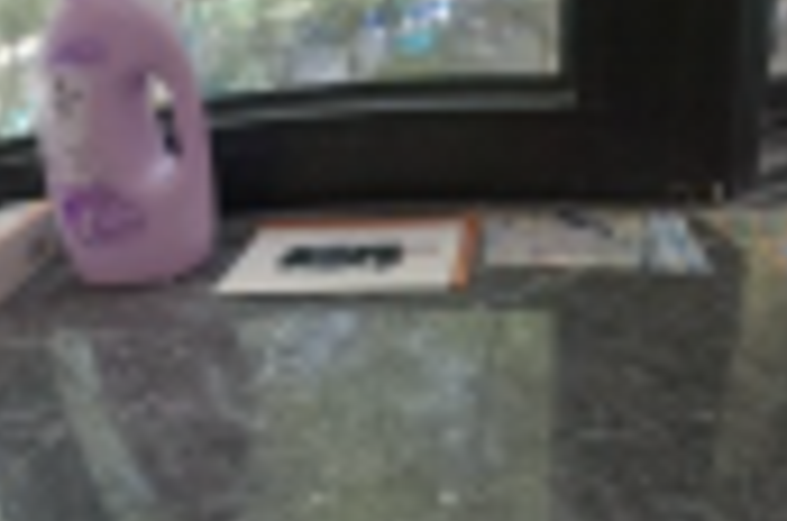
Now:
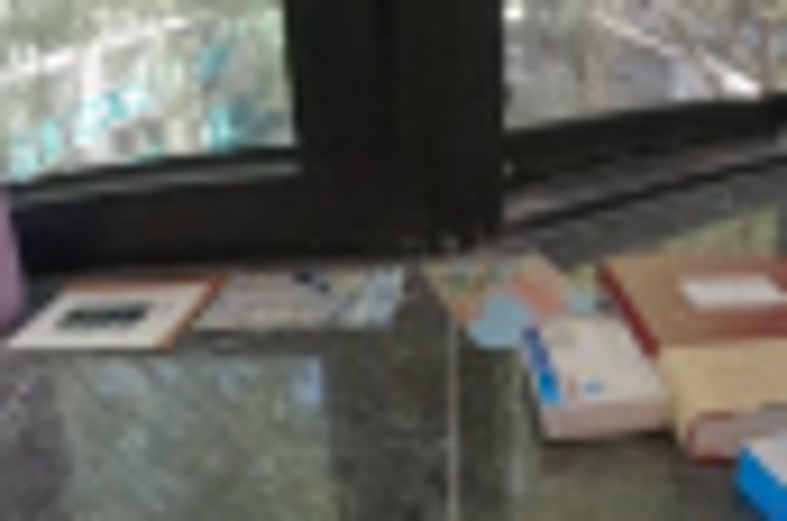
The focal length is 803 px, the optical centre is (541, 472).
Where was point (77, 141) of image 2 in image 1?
[259, 65]
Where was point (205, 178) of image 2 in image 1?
[450, 105]
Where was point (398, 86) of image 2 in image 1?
[686, 23]
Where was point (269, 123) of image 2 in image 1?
[514, 51]
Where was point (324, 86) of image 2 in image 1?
[613, 17]
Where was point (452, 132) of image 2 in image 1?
[731, 75]
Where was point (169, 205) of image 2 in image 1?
[401, 134]
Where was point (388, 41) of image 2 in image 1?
out of view
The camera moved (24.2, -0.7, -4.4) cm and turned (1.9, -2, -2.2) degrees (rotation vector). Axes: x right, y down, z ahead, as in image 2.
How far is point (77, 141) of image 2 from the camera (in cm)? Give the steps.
Match in image 1: (259, 65)
Lens distortion: too large to triangulate
Depth ≈ 60.9 cm
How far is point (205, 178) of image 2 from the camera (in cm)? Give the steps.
Match in image 1: (450, 105)
Lens distortion: too large to triangulate
Depth ≈ 59.4 cm
